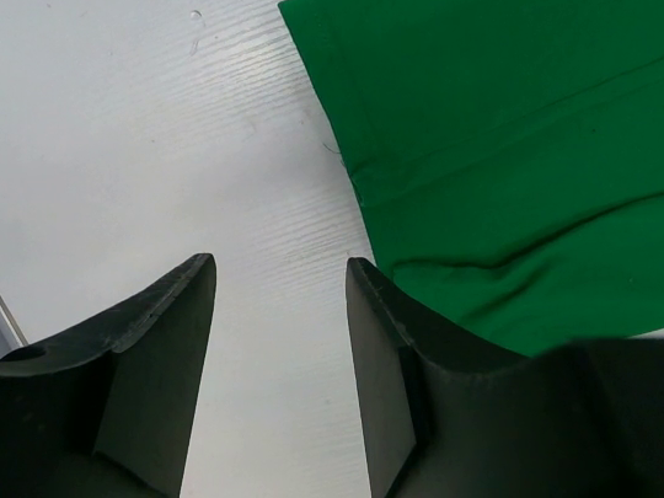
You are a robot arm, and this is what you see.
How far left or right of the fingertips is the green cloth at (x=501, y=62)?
106 millimeters right

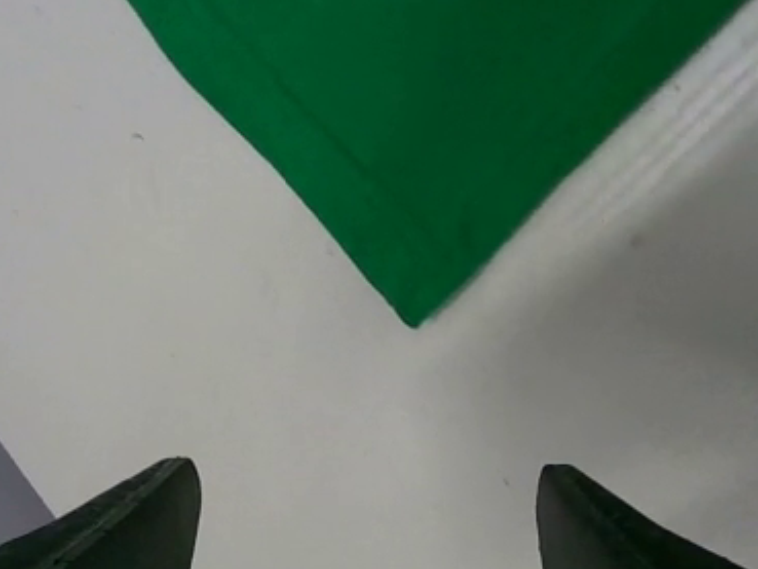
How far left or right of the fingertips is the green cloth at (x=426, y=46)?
12 millimeters right

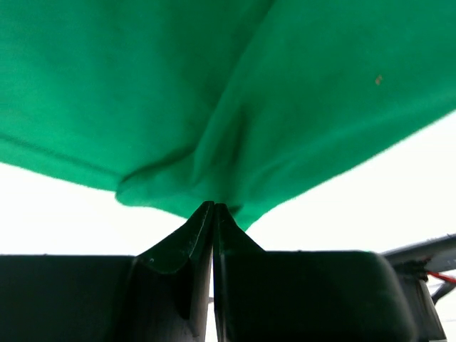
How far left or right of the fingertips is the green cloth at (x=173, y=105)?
15 millimeters left

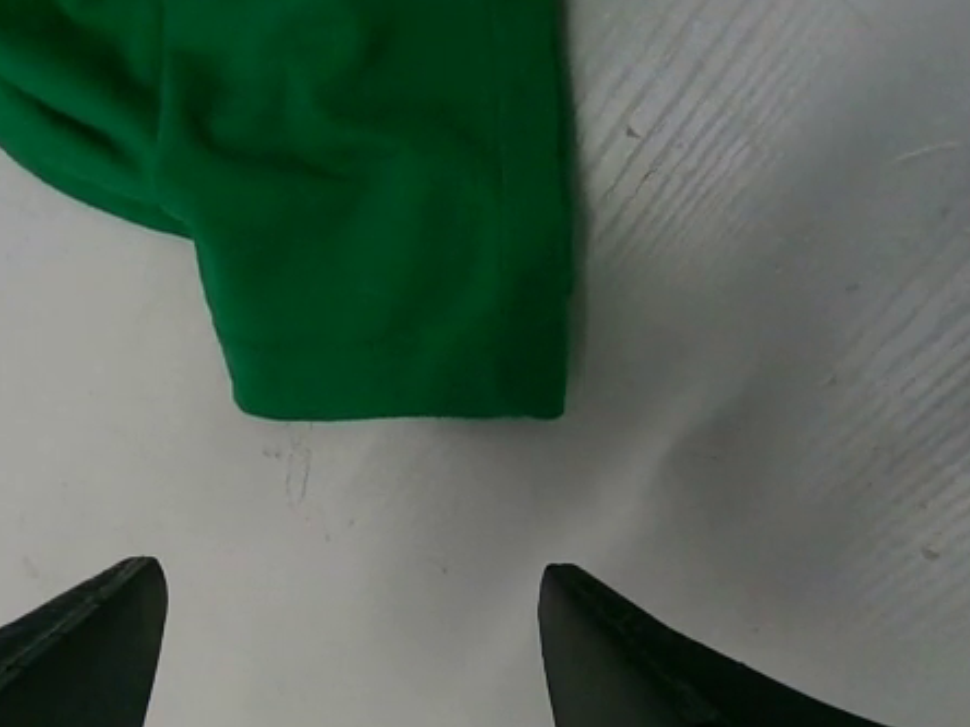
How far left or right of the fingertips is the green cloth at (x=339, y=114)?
3 millimeters left

